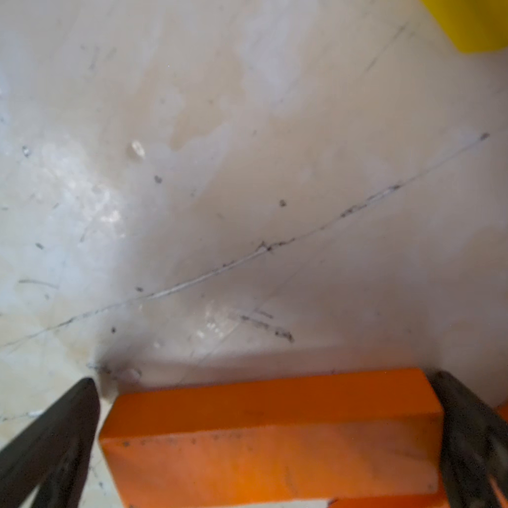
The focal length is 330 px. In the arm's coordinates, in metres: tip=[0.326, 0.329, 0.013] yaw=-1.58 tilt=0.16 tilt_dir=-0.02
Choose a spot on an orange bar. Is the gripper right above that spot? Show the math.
Orange bar: at (270, 439)
Where the gripper would land: (255, 403)
Offset right in the picture ≈ 0.004 m
Offset up in the picture ≈ 0.001 m
Picture right, in the arm's axes = (cos(yaw), sin(yaw)) = (cos(-1.58), sin(-1.58)) = (-0.009, -1.000)
Picture up, in the arm's axes = (-sin(yaw), cos(yaw)) = (1.000, -0.009)
Move = offset right × picture right + offset up × picture up = 0.004 × (-0.009, -1.000) + 0.001 × (1.000, -0.009) = (0.001, -0.004) m
New position = tip + move = (0.326, 0.329) + (0.001, -0.004) = (0.327, 0.325) m
Length of the move = √(0.001² + (-0.004)²) = 0.004 m
Lined up (within 0.02 m)? 0.004 < 0.02, so yes
